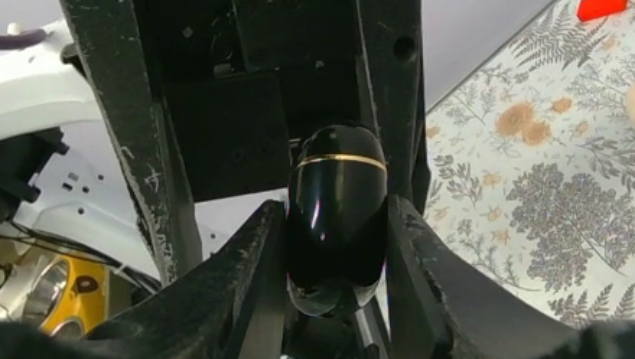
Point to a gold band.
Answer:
(342,157)

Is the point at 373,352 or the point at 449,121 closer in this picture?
the point at 373,352

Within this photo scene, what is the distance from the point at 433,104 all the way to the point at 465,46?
0.357 ft

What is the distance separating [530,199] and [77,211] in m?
0.401

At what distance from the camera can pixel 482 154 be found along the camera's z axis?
0.668m

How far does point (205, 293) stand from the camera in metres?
0.089

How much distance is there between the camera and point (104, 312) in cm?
96.9

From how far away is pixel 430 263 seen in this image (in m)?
0.100

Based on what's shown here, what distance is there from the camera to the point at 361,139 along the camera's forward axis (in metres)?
0.143

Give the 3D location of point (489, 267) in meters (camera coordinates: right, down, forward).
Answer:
(0.159, 0.080, 0.575)

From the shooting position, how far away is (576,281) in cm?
50.1

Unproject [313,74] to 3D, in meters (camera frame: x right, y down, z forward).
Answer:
(-0.001, -0.037, 0.216)

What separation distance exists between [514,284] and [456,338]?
0.504m

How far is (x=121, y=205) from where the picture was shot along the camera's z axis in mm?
531

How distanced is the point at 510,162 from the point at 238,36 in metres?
0.481

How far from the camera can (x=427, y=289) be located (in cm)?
9.0

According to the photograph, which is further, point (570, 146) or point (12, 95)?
point (570, 146)

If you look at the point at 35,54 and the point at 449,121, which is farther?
the point at 449,121
